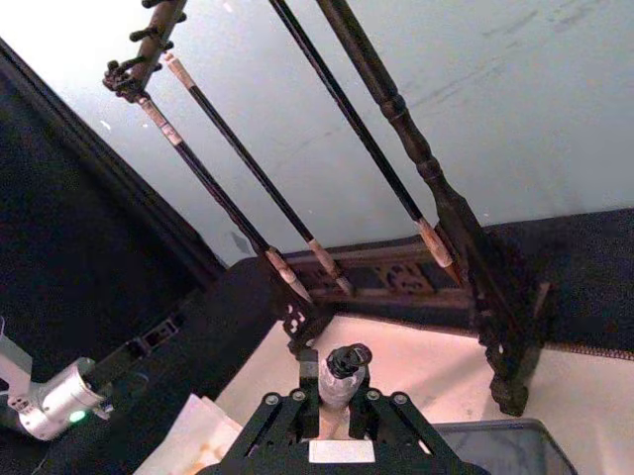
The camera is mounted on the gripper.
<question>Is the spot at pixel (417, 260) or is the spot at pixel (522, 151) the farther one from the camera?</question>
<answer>The spot at pixel (522, 151)</answer>
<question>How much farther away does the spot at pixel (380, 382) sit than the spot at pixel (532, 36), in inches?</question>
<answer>2.4 in</answer>
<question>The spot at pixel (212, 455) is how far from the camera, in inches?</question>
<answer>15.7 in</answer>
